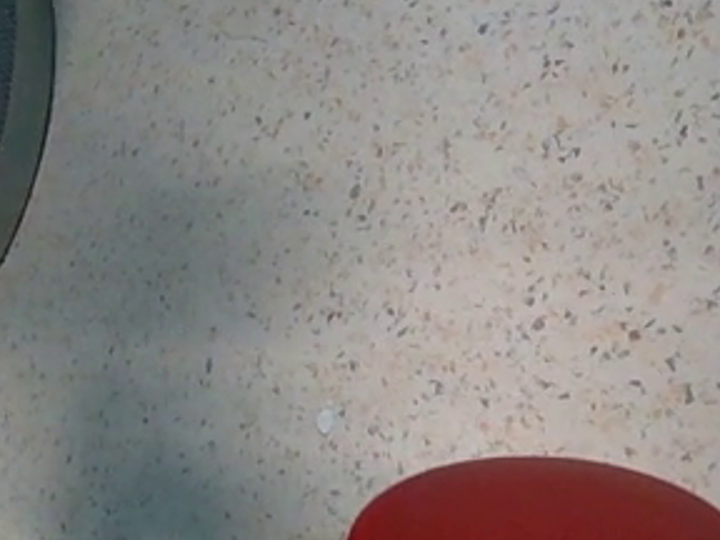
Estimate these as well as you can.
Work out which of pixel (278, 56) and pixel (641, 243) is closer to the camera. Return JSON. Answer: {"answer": "pixel (641, 243)"}
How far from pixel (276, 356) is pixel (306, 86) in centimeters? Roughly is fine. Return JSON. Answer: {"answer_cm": 9}
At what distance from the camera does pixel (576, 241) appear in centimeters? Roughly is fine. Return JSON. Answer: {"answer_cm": 25}
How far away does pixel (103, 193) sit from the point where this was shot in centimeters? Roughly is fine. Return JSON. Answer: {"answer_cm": 42}
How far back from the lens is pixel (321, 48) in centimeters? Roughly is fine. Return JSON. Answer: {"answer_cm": 34}
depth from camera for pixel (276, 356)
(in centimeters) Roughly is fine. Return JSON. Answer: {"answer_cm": 33}
